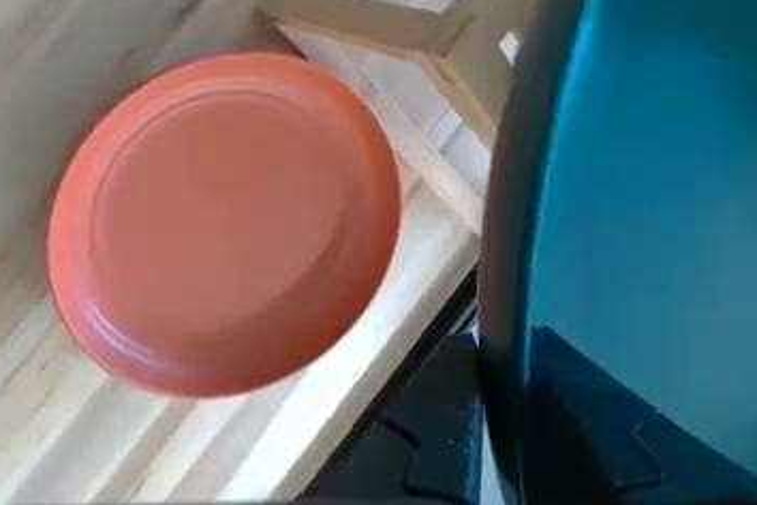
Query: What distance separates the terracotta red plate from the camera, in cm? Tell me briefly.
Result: 38.5 cm, roughly.
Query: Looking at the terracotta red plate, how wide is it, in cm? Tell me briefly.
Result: 19.4 cm wide.
